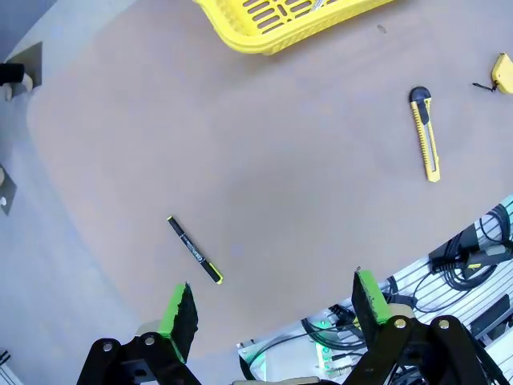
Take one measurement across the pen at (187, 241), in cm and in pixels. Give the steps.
Real size: about 13.4 cm
Edges: (167, 217), (221, 282)
Size in the image = sqrt((221 - 167)^2 + (282 - 217)^2) = 85 px
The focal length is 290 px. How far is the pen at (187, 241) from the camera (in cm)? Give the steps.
Distance from the camera = focal length * real size / size in the image = 290 * 13.4 / 85 = 45.7 cm
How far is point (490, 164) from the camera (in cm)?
37.8
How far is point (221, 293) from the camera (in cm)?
46.4
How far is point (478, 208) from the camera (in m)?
0.398
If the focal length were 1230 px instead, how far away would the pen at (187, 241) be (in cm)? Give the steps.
Distance from the camera = focal length * real size / size in the image = 1230 * 13.4 / 85 = 193.9 cm
